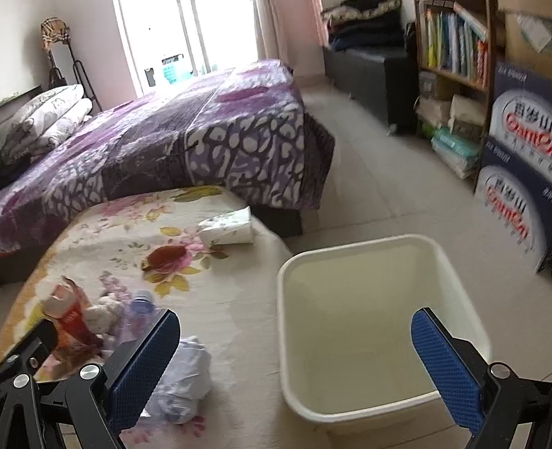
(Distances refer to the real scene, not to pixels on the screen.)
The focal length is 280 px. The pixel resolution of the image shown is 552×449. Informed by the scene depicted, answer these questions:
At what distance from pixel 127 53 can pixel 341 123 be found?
2.172 meters

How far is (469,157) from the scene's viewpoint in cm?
74.4

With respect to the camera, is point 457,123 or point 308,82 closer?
point 457,123

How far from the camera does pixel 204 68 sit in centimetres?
233.4

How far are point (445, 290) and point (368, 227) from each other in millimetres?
475

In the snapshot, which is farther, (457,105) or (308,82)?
(308,82)

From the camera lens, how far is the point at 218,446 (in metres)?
0.206

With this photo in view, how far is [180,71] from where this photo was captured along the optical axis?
237.4 cm

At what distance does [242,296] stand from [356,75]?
4.953 feet

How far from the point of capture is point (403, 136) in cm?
121.2

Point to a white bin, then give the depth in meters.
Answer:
[371, 329], 0.448 meters

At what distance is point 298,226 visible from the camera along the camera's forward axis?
79.8cm

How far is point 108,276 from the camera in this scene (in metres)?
0.428

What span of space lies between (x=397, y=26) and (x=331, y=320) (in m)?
1.842

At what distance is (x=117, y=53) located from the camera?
2044 mm

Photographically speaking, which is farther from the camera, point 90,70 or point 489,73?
point 90,70

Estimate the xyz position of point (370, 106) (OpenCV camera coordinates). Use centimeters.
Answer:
(49.0, -63.2, 136.7)

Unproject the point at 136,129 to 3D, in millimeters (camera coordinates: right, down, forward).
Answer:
(-447, -302, 792)
